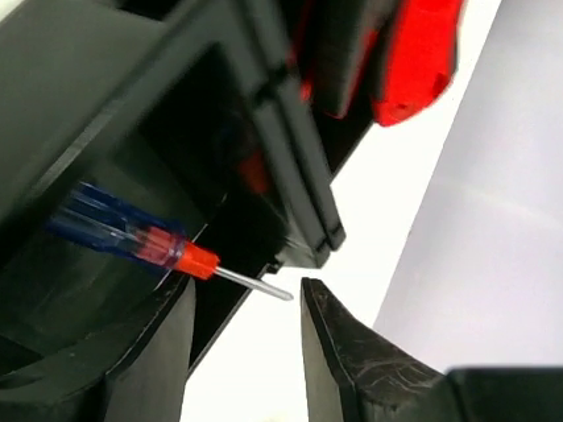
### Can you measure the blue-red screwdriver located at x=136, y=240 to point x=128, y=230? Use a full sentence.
The vector from the blue-red screwdriver located at x=136, y=240 to point x=128, y=230 has a length of 0.6 centimeters.

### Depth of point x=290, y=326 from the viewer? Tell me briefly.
The distance from the camera to point x=290, y=326 is 42.4 centimeters.

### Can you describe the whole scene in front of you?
A screwdriver with a clear blue and red handle lies in a black container, with its metal tip pointing out between my two dark gripper fingers. Red and black objects, partly out of view, are at the top of the picture. Behind everything is a plain white and pale grey surface.

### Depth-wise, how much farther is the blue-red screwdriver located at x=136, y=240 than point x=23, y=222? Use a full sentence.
The front-to-back separation from point x=23, y=222 back to the blue-red screwdriver located at x=136, y=240 is 8.8 centimeters.

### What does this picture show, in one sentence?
It shows a blue and red screwdriver in a black holder, with its tip near the black fingers of my gripper.

